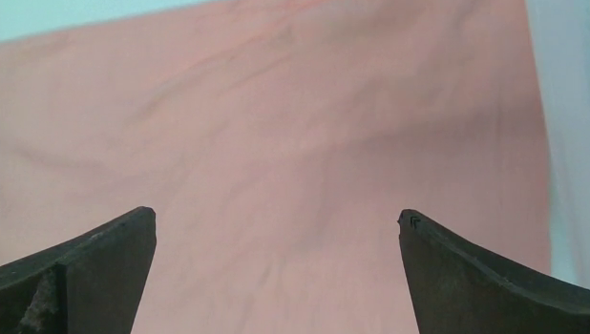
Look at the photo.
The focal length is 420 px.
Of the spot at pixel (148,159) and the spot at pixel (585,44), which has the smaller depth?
The spot at pixel (585,44).
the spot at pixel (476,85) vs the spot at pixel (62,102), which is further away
The spot at pixel (62,102).
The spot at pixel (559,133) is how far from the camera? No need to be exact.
9 in.
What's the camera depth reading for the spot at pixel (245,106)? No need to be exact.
10 in.
